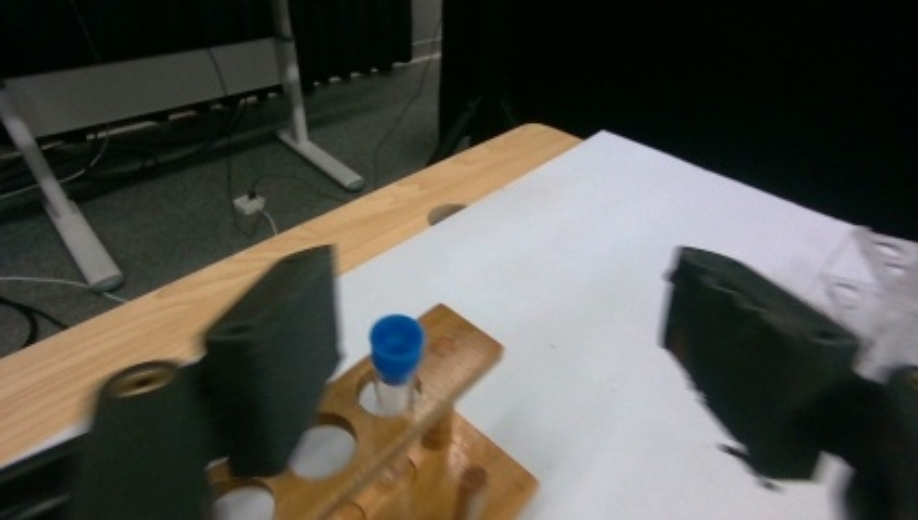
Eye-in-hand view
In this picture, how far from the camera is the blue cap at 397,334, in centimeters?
14.1
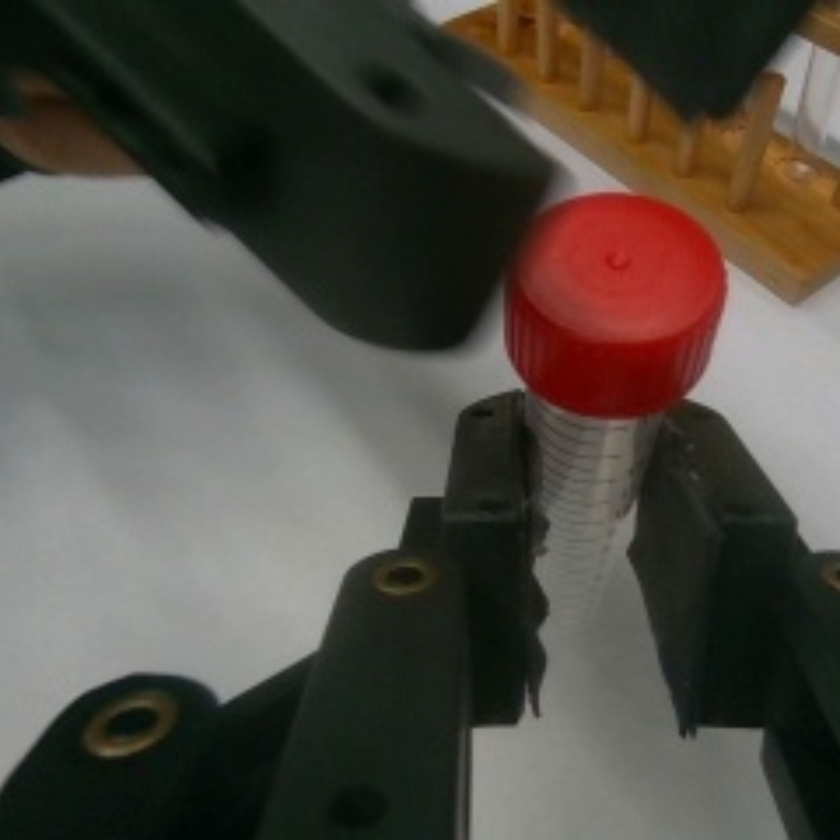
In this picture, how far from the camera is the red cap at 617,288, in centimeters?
5.9
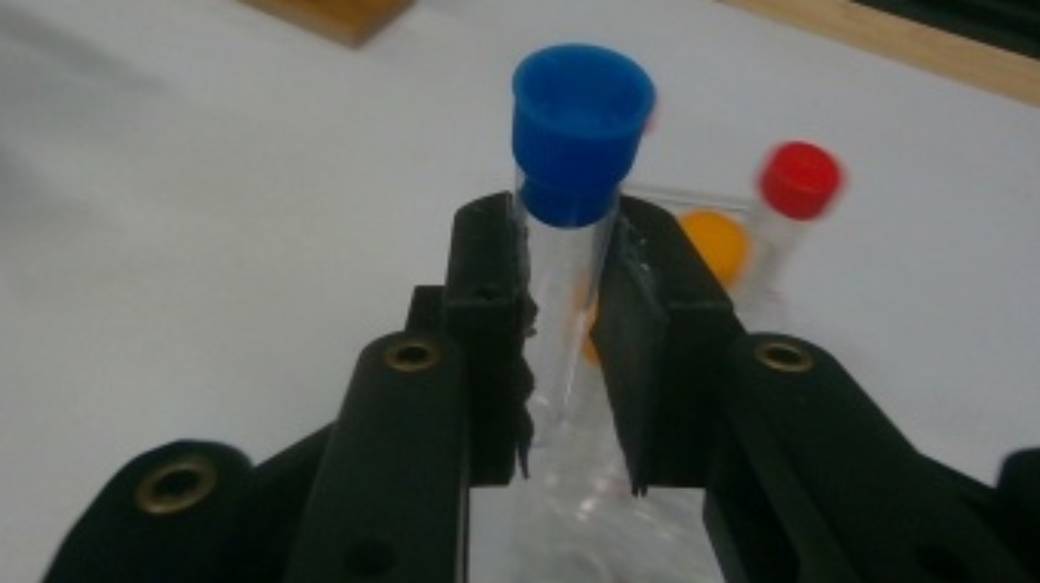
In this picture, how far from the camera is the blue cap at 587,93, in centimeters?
6.4
